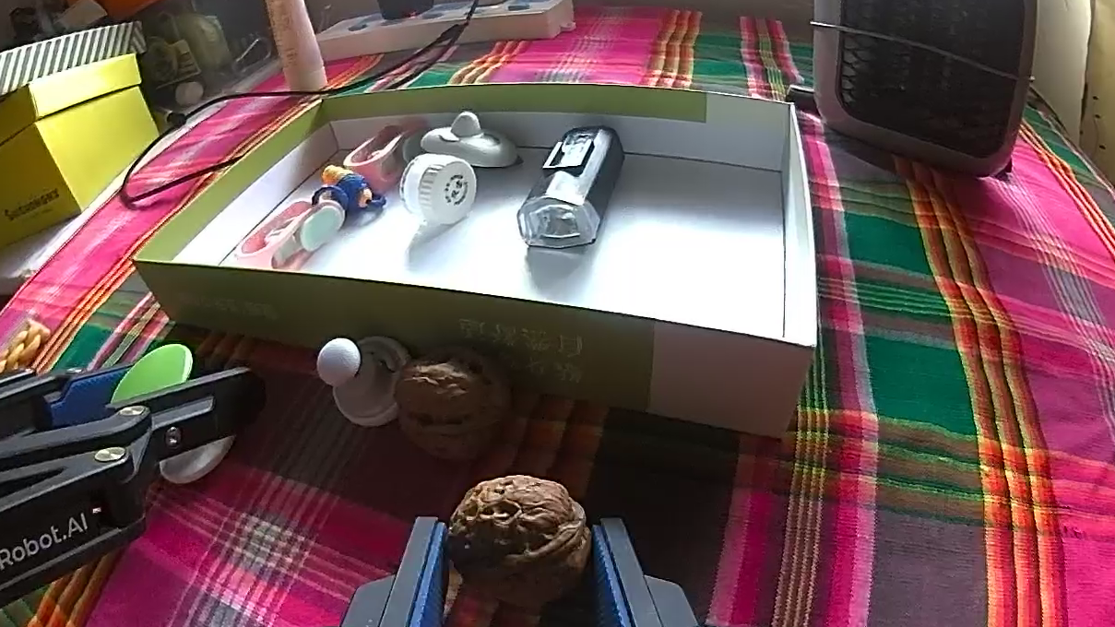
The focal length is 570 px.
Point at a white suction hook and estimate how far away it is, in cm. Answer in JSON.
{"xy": [360, 378], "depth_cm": 15.3}
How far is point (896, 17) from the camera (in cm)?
17.0
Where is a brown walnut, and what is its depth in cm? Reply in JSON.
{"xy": [520, 549], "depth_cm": 10.5}
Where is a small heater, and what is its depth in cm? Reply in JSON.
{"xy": [922, 51], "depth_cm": 17.3}
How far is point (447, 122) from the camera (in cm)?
25.6
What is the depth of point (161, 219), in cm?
29.4
